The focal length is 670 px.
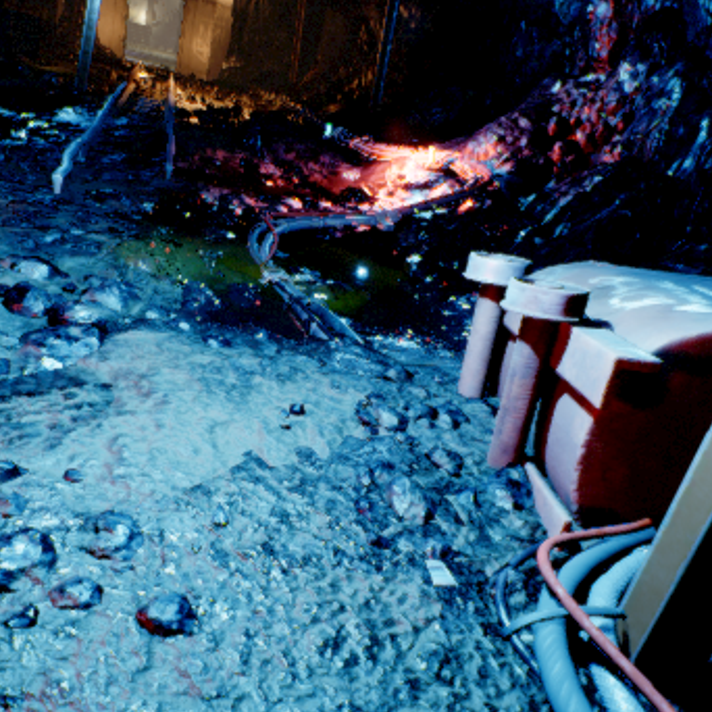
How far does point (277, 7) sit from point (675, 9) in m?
18.1

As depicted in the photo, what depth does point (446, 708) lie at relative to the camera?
1.42 metres

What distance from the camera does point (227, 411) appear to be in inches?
95.0

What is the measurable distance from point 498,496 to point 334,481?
0.58 meters

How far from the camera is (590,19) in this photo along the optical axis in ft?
25.9

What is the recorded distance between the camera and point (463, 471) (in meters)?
2.45

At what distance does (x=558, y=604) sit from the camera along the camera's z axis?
172cm

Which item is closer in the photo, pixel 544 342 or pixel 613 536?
pixel 613 536

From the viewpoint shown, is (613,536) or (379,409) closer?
(613,536)

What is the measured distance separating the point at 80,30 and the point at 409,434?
2258 centimetres

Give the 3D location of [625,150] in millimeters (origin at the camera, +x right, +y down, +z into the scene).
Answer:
(2295, -1749, 6340)

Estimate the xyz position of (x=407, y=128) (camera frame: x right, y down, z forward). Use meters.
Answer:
(0.78, -3.84, 11.95)

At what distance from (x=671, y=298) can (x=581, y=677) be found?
1.46m

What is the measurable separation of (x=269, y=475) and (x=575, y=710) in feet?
3.44

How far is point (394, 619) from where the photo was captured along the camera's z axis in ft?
5.37

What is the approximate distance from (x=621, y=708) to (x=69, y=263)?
3.32 metres

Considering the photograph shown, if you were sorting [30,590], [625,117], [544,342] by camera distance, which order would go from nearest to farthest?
[30,590], [544,342], [625,117]

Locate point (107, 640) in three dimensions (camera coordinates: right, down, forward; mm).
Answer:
(-527, 604, 1311)

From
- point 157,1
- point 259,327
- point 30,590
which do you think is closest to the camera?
point 30,590

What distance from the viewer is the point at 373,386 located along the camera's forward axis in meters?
2.97

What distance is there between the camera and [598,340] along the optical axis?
2155mm

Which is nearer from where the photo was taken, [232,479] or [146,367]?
[232,479]

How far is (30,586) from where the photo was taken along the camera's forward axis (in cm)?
138
